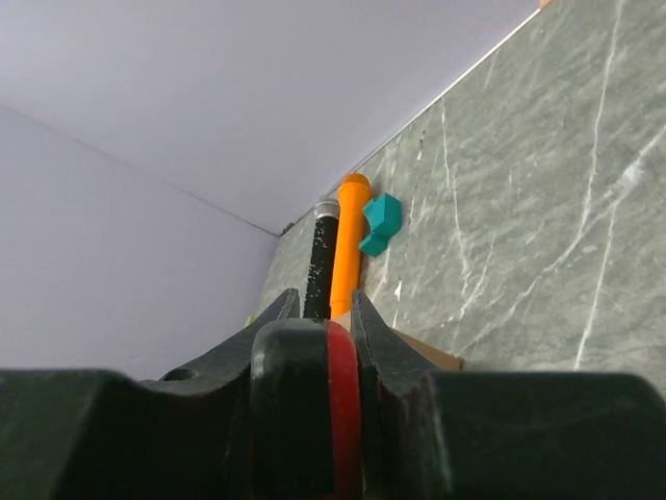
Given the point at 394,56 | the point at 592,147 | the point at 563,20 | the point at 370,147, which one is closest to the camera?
the point at 592,147

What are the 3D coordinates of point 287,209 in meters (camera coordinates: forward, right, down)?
(0.927, -0.120, -0.085)

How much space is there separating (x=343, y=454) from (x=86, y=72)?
819 mm

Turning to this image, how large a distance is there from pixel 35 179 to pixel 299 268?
536mm

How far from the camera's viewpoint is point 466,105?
1.596 ft

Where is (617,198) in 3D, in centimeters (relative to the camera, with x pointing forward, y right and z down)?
(26.1, 17.9, -3.2)

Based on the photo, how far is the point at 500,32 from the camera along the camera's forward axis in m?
0.49

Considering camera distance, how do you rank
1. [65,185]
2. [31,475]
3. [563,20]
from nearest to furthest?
1. [31,475]
2. [563,20]
3. [65,185]

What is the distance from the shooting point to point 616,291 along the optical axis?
23.5cm

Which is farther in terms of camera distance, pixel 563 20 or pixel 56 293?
pixel 56 293

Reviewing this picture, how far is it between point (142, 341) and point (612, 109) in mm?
799

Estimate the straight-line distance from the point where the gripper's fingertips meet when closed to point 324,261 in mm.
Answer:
423

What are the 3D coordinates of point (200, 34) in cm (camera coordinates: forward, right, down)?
(58.8, -20.4, -30.8)

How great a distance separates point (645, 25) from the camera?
306 millimetres

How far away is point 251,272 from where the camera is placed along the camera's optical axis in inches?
37.26

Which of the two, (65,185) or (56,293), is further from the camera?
(65,185)

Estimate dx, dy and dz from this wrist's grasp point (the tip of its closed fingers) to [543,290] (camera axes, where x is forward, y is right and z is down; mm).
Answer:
(130, 144, 11)

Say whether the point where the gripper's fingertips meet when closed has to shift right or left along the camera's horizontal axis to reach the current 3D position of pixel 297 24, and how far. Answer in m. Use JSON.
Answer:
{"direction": "left", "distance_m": 0.054}

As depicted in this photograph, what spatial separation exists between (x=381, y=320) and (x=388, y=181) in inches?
19.12

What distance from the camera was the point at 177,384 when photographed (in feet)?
0.22

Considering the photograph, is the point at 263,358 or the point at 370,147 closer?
the point at 263,358

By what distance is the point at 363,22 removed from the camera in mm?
529

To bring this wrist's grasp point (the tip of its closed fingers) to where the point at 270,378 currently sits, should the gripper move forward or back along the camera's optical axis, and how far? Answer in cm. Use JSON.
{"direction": "back", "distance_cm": 7.6}

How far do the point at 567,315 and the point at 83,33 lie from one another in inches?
29.52

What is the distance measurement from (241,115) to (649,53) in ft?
1.91

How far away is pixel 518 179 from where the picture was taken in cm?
35.0

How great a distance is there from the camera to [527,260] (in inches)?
11.93
